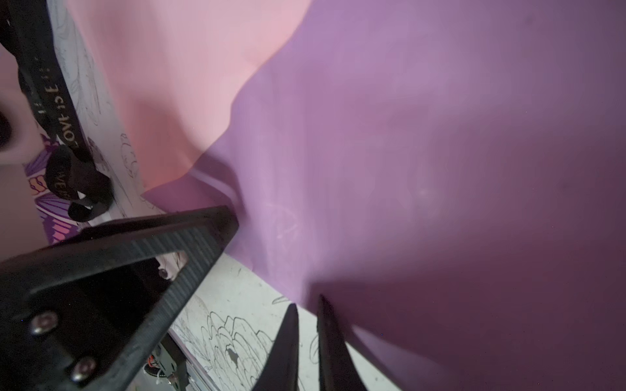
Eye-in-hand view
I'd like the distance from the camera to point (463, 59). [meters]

Close to 0.046 meters.

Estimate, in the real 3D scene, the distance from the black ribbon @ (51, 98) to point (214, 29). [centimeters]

My estimate is 30.2 centimeters.

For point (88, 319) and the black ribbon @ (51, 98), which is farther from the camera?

The black ribbon @ (51, 98) is the farther one.

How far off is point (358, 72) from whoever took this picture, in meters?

I'd say 0.056 meters.

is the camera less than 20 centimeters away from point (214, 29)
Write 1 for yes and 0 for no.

1

